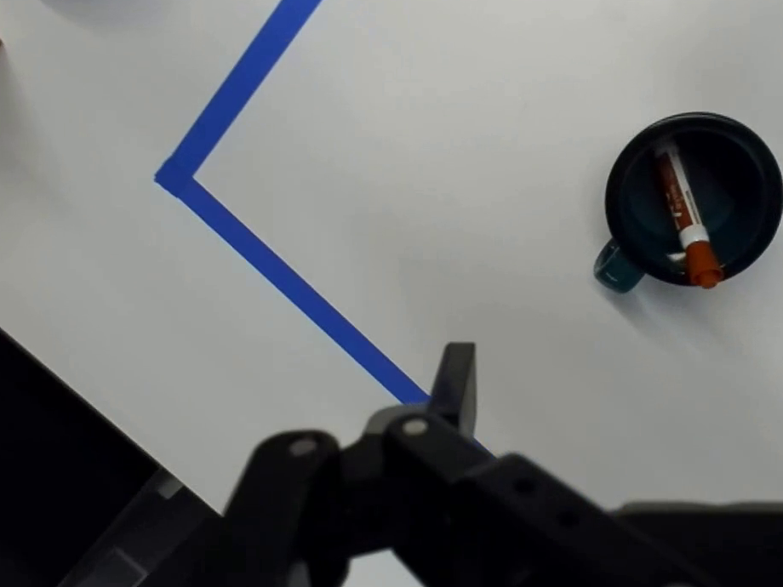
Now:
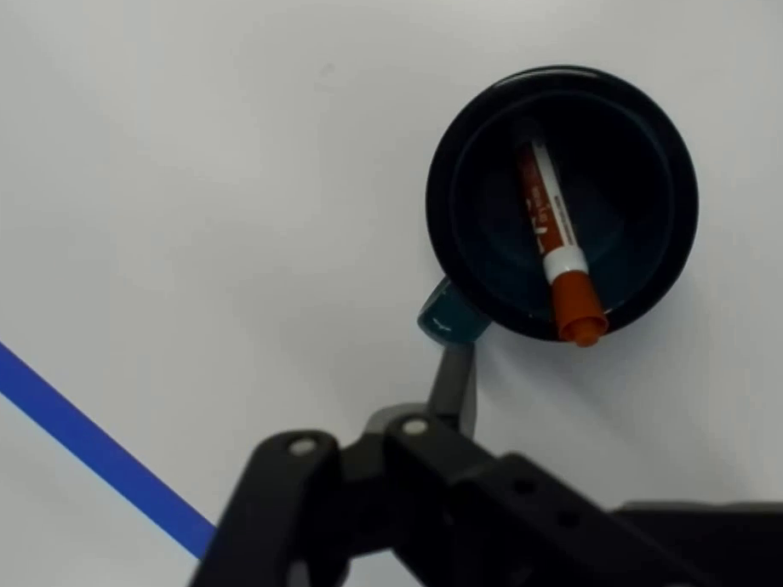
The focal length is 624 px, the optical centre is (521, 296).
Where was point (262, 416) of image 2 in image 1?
[482, 339]
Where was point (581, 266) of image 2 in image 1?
[705, 237]
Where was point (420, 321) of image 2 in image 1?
[597, 274]
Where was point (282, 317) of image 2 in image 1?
[495, 273]
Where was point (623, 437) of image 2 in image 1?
[735, 356]
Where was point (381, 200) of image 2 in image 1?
[563, 192]
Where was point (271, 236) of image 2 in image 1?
[489, 219]
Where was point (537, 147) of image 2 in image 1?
[673, 158]
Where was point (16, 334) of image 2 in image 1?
[330, 286]
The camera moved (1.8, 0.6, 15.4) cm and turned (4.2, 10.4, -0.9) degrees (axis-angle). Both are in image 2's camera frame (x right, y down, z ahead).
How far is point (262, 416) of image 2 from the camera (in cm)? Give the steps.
In image 1: (482, 339)
Lens distortion: small
Without the rotation = (482, 339) rotated by (-4.2, -10.4, 0.9) degrees = (364, 386)
Disparity in x = 364 − 262 = 102 px
Pixels from centre = 364 − 521 = -157 px
Depth = (focal length × move right − pixels from centre × move ahead) / disparity = (624 × 1.8 − (-157) × 15.4) / 102 = (1123.2 − (-2417.8)) / 102 = 3541 / 102 = 34.7 cm
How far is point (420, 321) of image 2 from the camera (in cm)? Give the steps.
In image 1: (597, 274)
Lens distortion: small
Without the rotation = (597, 274) rotated by (-4.2, -10.4, 0.9) degrees = (483, 320)
Disparity in x = 483 − 420 = 63 px
Pixels from centre = 483 − 521 = -38 px
Depth = (focal length × move right − pixels from centre × move ahead) / disparity = (624 × 1.8 − (-38) × 15.4) / 63 = (1123.2 − (-585.2)) / 63 = 1708.4 / 63 = 27.1 cm
